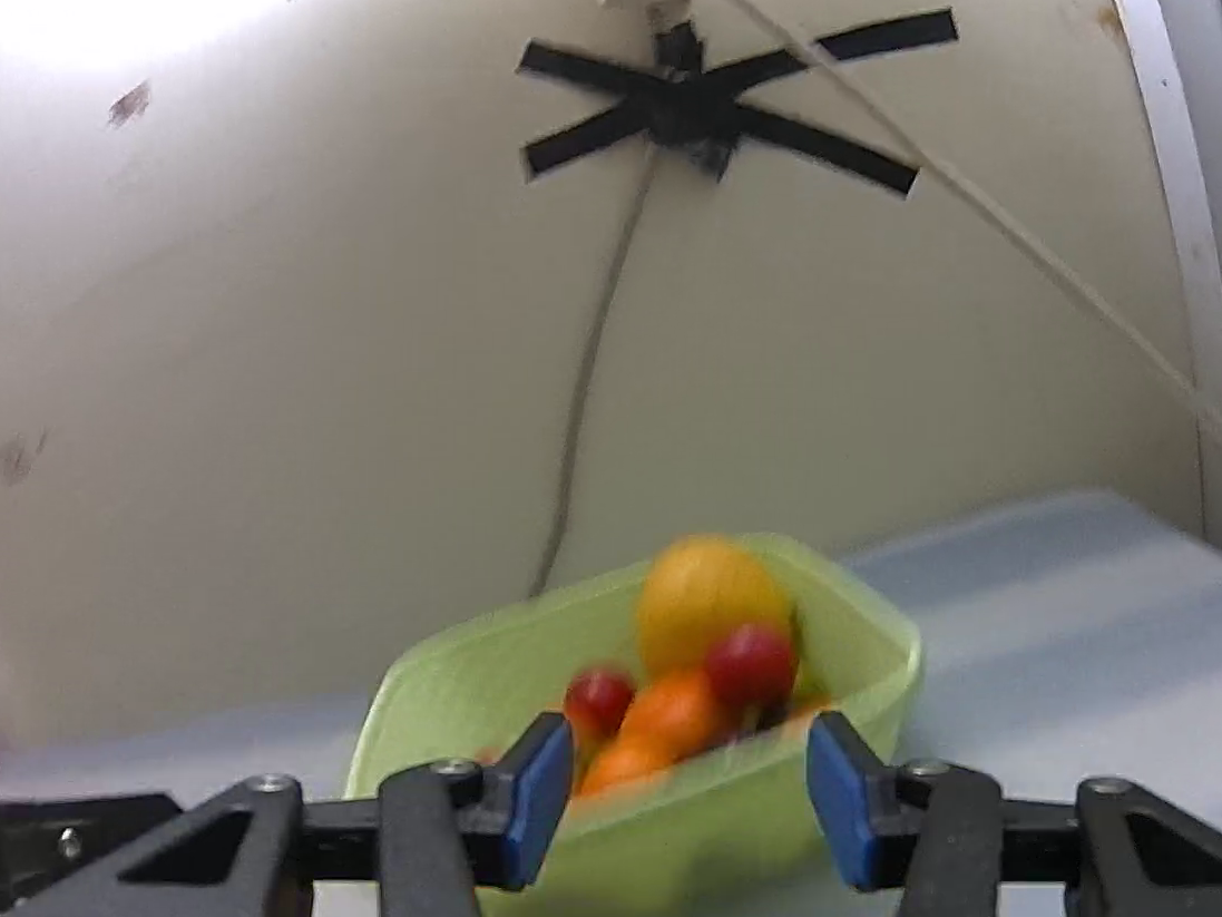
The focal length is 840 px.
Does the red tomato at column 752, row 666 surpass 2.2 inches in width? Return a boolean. False
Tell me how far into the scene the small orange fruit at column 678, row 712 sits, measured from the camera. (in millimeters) 262
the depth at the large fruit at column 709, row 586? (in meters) 0.29
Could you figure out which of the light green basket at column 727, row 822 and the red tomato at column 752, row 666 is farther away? red tomato
